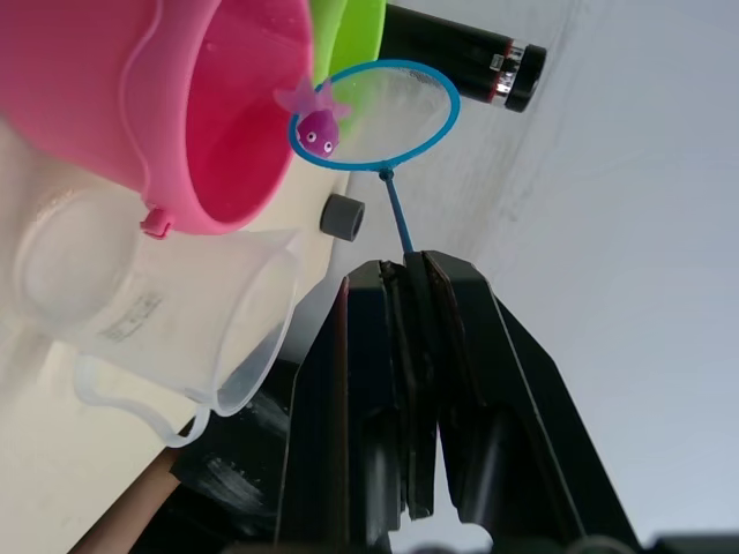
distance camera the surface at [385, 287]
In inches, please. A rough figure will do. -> 3 in.
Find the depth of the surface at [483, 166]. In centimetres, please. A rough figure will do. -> 76 cm.
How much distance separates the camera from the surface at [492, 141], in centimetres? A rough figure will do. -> 74 cm.
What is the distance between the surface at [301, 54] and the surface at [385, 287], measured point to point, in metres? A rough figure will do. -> 0.16 m.
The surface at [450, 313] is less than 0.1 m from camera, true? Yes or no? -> Yes.
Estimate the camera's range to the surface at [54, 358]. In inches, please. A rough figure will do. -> 11 in.
